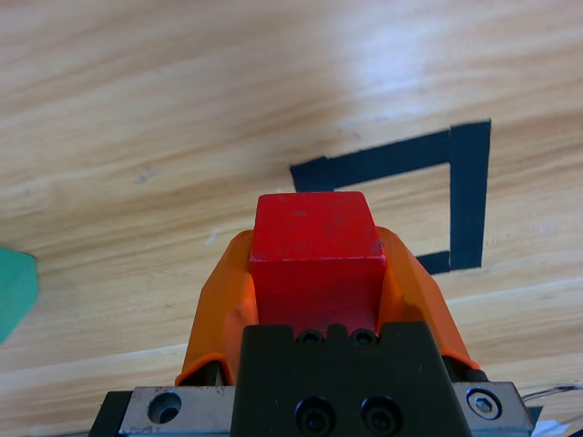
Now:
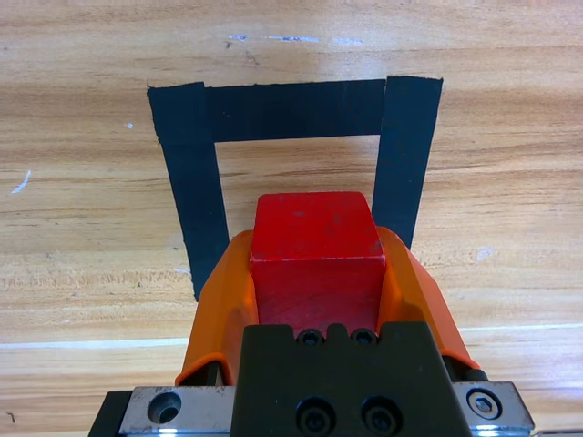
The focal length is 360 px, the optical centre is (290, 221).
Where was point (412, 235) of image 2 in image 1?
[483, 224]
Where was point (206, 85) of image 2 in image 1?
[327, 157]
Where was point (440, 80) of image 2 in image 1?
[489, 121]
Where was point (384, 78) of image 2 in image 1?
[448, 129]
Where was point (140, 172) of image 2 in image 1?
hidden
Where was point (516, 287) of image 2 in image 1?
[578, 248]
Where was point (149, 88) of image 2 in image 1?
[290, 166]
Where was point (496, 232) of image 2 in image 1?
[552, 211]
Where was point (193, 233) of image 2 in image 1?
hidden
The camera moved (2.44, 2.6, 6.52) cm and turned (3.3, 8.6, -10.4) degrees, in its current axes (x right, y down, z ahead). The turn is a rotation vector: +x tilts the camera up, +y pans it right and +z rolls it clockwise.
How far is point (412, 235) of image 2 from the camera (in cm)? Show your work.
Same point in image 1: (483, 224)
Lens distortion: small
With the camera's turn undone = (483, 224) rotated by (-3.3, -8.6, 10.4) degrees = (414, 272)
Disparity in y = 272 - 235 = 37 px
Pixels from centre = 272 - 221 = 51 px
Depth = (focal length * move down - pixels from centre * move ahead) / disparity = (360 * 2.6 - 51 * 6.52) / 37 = (936 - 332.52) / 37 = 603.48 / 37 = 16.3 cm
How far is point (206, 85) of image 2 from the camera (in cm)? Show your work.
Same point in image 1: (327, 157)
Lens distortion: small
With the camera's turn undone = (327, 157) rotated by (-3.3, -8.6, 10.4) degrees = (282, 181)
Disparity in y = 181 - 85 = 96 px
Pixels from centre = 181 - 221 = -40 px
Depth = (focal length * move down - pixels from centre * move ahead) / disparity = (360 * 2.6 - (-40) * 6.52) / 96 = (936 - (-260.8)) / 96 = 1196.8 / 96 = 12.5 cm
